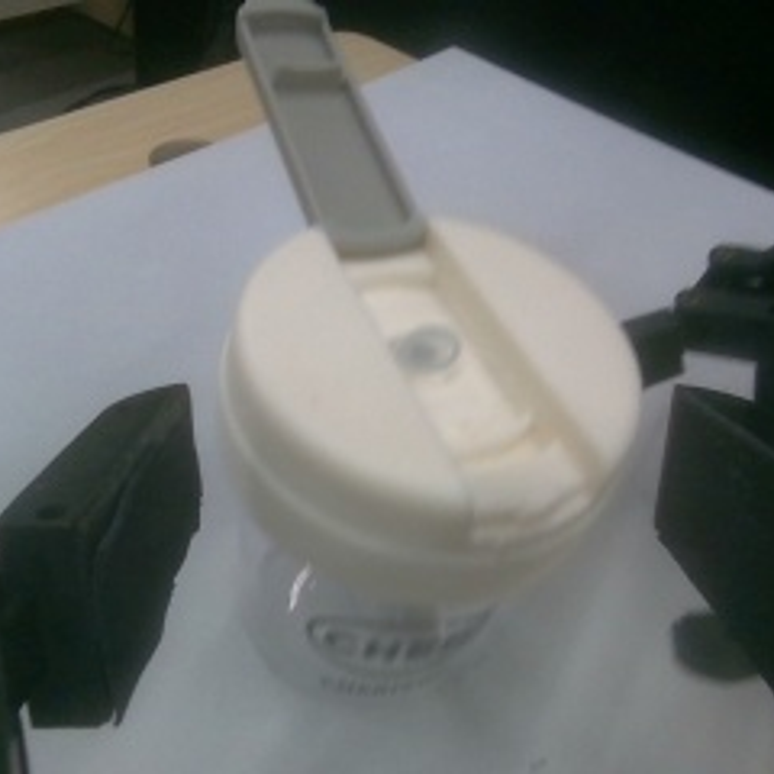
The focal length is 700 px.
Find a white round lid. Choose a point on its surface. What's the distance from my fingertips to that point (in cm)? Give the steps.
Where the fingertips would meet: at (418, 433), depth ~ 11.4 cm
White round lid: at (430, 388), depth ~ 13.0 cm
Ahead = object depth - fingertip depth = 13.0 - 11.4 = 1.6 cm
Right of the fingertips ~ 0.4 cm
Down from the fingertips ~ -0.7 cm
Distance = sqrt(ahead**2 + right**2 + down**2) = sqrt(1.6**2 + 0.4**2 + (-0.7)**2) = 1.8 cm
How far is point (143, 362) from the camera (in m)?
0.27
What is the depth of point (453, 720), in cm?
19.8
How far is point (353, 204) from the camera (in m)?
0.16
